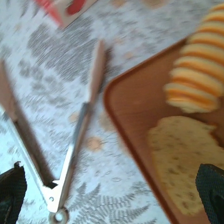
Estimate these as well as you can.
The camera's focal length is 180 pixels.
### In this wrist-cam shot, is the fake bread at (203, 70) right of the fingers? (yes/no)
Yes.

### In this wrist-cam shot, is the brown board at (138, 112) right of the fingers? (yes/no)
Yes.

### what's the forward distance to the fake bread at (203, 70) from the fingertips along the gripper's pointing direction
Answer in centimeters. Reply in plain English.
Along where the gripper points, the separation between its tips and the fake bread at (203, 70) is 14.0 cm.

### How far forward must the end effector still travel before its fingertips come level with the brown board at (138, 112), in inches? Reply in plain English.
In the gripper's forward direction, the gap from the tips to the brown board at (138, 112) measures 5.8 in.

